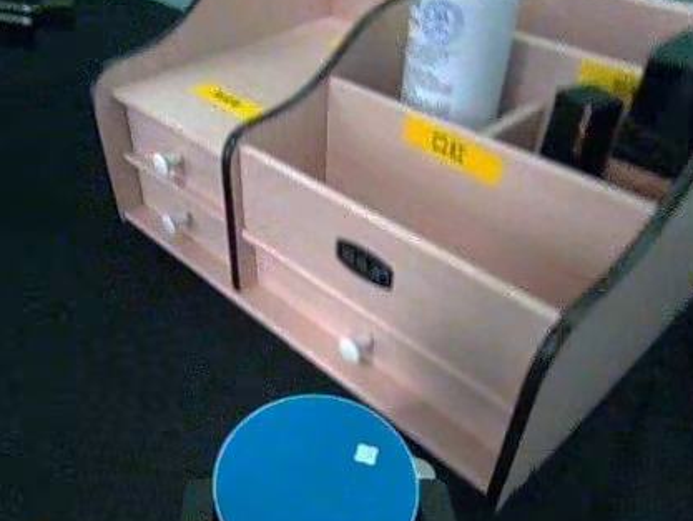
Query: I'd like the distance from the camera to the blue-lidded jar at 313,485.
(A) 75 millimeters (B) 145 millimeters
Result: (B)
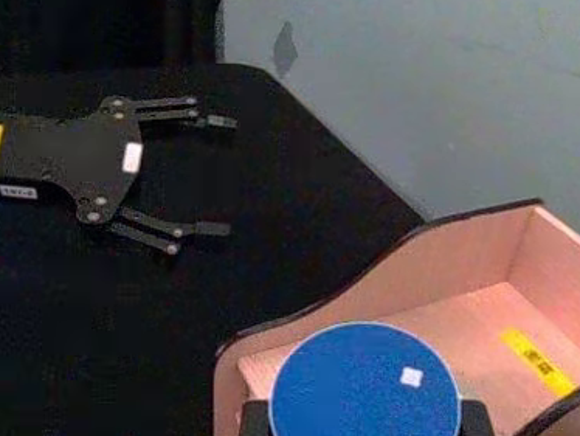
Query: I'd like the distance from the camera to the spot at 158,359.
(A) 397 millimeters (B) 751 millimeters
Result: (A)
